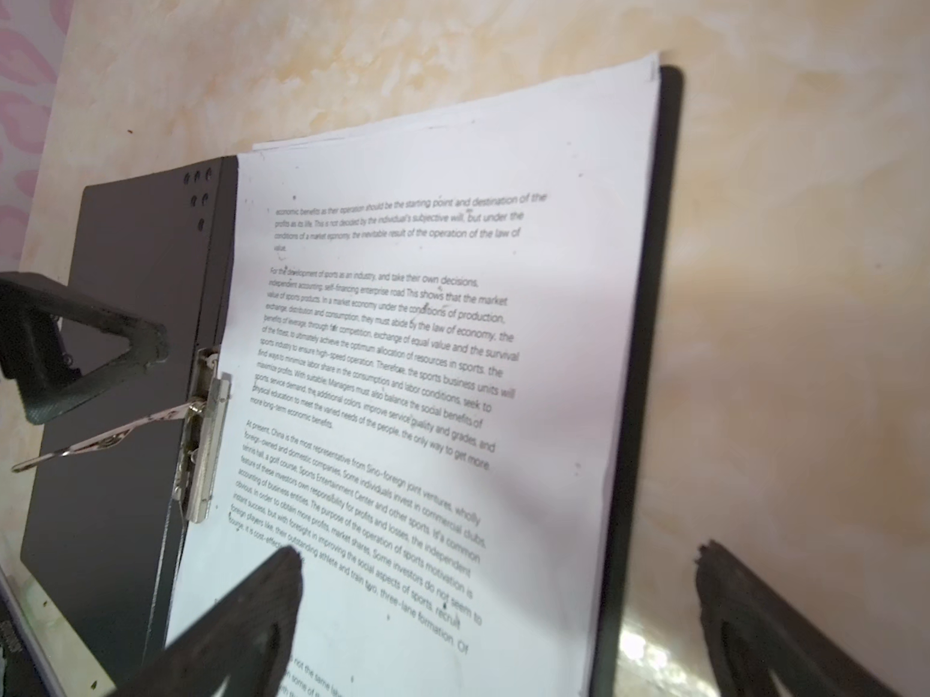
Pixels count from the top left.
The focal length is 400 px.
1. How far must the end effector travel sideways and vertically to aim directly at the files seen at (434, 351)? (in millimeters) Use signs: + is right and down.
[-21, -16]
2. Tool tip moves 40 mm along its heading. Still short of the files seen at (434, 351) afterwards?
yes
